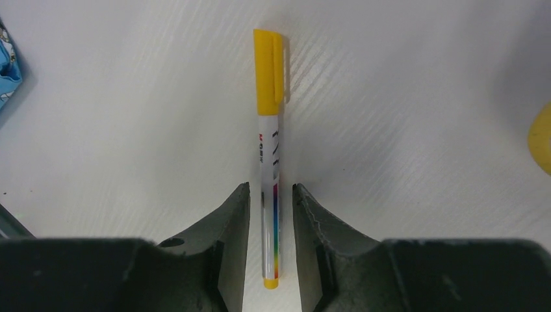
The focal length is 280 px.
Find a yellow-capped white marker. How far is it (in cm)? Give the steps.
Location: (269, 149)
Opposite edges: (268, 31), (277, 287)
Size in the image = √((277 − 268)² + (287 − 31)²) = 256 px
True size ≈ 13.9 cm
Depth = focal length × true size / size in the image = 280 × 13.9 / 256 = 15.2 cm
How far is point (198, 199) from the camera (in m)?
0.177
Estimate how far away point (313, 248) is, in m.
0.067
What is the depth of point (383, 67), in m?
0.128
